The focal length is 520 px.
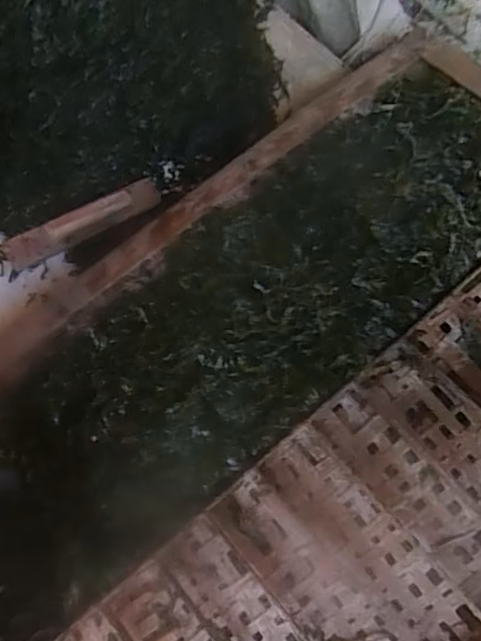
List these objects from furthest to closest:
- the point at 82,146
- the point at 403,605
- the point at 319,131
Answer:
the point at 82,146 > the point at 319,131 > the point at 403,605

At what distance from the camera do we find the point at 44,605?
1.412ft

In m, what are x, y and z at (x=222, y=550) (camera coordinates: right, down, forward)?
(-0.017, 0.208, 0.455)

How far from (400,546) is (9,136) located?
25.48 inches

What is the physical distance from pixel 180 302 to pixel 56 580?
282 millimetres

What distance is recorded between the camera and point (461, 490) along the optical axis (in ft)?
1.518

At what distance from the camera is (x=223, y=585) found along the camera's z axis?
44.5cm

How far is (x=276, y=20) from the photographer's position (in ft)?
2.563

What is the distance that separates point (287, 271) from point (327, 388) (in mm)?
121

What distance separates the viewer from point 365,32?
0.701m

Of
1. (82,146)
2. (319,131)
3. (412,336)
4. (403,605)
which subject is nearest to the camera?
(403,605)

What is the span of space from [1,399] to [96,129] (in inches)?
14.50

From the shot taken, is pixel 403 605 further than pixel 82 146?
No

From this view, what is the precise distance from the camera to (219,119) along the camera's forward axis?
74.4cm

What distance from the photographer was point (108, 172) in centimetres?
68.3

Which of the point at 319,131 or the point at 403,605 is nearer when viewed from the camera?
the point at 403,605

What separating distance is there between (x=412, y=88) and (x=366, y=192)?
160 mm

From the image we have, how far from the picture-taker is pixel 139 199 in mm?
669

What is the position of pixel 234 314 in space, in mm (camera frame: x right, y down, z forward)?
(-7, -4, 506)

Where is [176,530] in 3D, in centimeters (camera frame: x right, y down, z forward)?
(-5.7, 18.5, 44.3)

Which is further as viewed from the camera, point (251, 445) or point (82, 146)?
point (82, 146)

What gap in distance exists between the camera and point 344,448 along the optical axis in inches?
18.84

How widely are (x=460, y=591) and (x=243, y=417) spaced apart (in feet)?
0.751
